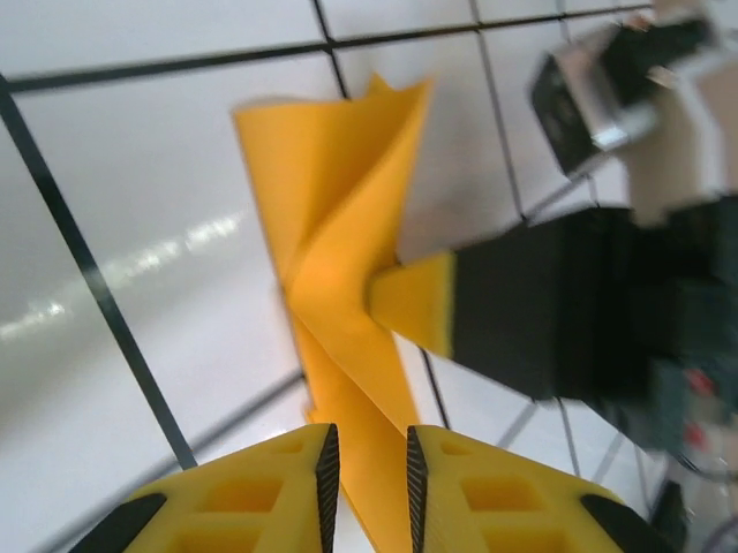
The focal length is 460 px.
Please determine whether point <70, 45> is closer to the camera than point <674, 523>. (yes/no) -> yes
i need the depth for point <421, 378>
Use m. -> approx. 0.193 m
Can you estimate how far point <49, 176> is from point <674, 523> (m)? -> approx. 0.530 m
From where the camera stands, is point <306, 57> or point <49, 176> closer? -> point <49, 176>
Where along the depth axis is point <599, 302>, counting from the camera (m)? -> approx. 0.141 m
